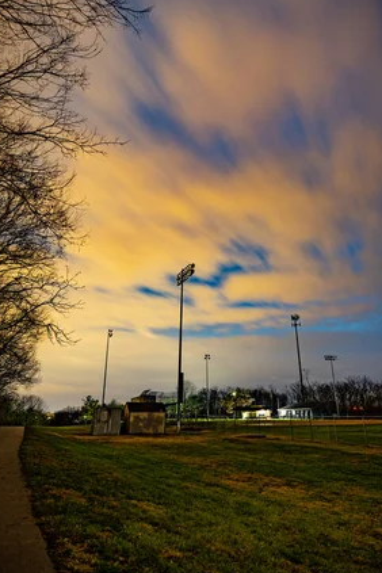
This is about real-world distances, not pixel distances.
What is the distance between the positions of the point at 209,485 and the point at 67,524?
615 cm

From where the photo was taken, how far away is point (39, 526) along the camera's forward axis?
576cm

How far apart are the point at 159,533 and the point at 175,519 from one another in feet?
3.57

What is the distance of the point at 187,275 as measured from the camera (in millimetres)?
42106

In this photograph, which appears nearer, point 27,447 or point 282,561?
point 282,561

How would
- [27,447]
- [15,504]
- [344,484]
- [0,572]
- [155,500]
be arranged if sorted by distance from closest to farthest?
[0,572], [15,504], [155,500], [344,484], [27,447]

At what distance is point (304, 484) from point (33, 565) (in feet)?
32.7

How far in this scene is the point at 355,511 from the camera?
917cm

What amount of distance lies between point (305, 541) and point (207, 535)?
1.68 meters

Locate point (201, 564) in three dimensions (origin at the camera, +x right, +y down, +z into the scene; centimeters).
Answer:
(14, 339, 517)

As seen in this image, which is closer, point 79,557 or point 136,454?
point 79,557

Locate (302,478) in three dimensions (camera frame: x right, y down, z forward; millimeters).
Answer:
(3710, 6231, 13297)

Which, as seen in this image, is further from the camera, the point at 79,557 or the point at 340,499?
the point at 340,499

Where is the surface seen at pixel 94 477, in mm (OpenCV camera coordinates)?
(-2504, 4908, 10811)

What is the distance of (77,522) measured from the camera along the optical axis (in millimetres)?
6123

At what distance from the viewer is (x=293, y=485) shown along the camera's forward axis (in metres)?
11.9

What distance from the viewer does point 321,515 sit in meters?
8.63

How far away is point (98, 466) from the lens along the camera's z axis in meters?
13.4

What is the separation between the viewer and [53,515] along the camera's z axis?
20.8ft

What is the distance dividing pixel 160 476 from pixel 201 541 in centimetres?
660

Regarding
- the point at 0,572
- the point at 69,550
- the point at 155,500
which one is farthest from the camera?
the point at 155,500

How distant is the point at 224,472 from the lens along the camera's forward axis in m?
14.1

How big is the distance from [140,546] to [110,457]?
41.5 ft
